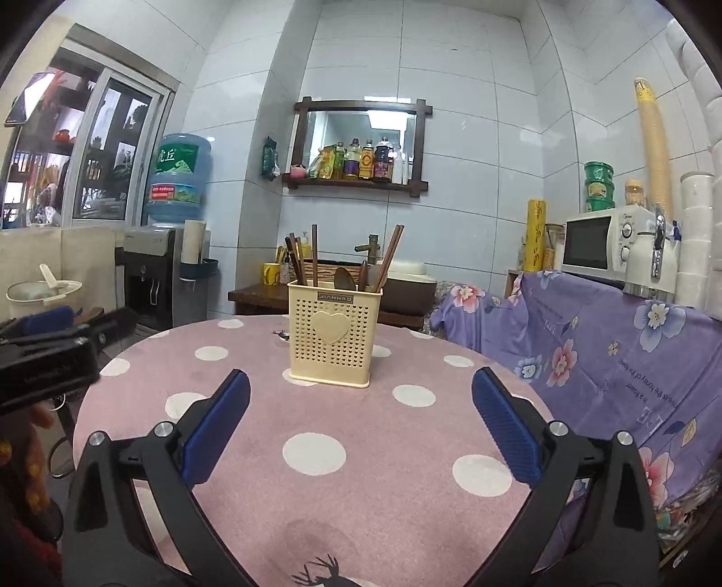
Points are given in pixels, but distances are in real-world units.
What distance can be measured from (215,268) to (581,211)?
1.631 metres

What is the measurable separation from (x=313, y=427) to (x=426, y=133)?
1491mm

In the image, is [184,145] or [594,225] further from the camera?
[184,145]

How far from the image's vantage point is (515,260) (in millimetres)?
1340

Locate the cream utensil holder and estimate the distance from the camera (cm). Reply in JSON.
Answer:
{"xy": [333, 333], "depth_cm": 41.1}

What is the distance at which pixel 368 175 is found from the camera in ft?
4.263

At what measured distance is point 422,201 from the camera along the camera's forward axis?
1.367m

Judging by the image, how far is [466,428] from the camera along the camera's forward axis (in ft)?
1.053

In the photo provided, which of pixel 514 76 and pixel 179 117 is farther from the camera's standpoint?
pixel 514 76

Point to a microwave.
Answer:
(603,244)

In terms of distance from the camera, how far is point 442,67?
1215 millimetres

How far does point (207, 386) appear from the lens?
354 millimetres

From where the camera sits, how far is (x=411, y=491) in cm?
21.2

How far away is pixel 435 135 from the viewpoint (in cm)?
130.2

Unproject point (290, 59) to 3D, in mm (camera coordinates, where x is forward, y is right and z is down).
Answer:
(1116, -394, -1303)

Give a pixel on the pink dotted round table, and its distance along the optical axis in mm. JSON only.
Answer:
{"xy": [316, 452], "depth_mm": 263}

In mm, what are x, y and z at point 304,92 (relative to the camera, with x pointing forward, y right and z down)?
(1350, -339, -1214)

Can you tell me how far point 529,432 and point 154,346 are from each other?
23.54 inches

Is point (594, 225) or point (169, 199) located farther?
point (169, 199)

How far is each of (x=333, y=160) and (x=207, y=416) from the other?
1.424 meters
